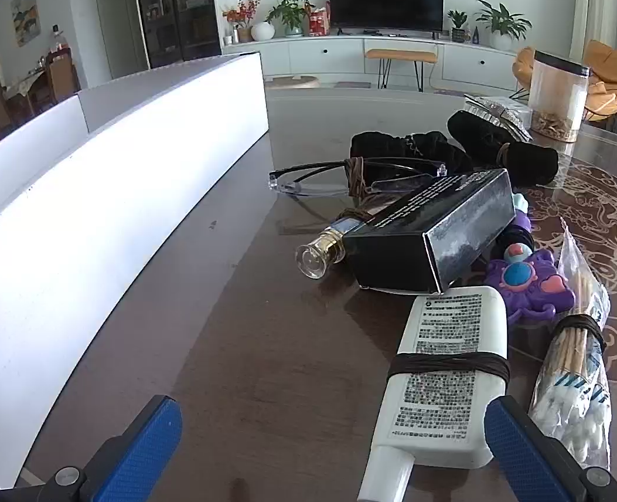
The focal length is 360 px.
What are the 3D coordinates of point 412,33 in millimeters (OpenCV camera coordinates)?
(801, -1804, 2480)

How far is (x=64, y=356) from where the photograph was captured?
0.597 ft

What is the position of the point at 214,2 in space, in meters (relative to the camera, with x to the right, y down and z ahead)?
(-0.886, -2.300, 2.672)

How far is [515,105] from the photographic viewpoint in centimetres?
43.1

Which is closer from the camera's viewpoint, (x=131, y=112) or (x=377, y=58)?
(x=131, y=112)

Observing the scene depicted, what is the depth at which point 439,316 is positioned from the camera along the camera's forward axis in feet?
0.508

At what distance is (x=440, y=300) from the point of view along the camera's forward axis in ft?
0.535

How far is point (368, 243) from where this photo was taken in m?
0.187

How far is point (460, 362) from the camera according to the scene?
0.130m

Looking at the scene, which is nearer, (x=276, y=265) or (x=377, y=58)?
(x=276, y=265)

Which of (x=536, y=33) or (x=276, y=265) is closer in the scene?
(x=276, y=265)

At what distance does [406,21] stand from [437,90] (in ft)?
2.141

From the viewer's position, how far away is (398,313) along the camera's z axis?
0.204 meters

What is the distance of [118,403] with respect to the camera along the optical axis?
0.559 feet

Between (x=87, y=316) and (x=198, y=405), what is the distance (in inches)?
4.05

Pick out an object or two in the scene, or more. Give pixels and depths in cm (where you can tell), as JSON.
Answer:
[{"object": "long white bin", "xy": [47, 217], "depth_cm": 16.4}, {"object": "white tube", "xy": [443, 382], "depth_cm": 12.8}, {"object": "black box", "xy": [428, 235], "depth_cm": 16.1}, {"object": "purple toy", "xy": [531, 282], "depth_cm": 16.0}, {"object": "small glass bottle", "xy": [326, 250]}]

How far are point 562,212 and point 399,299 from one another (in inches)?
8.02

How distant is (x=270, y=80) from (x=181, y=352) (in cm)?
299.2
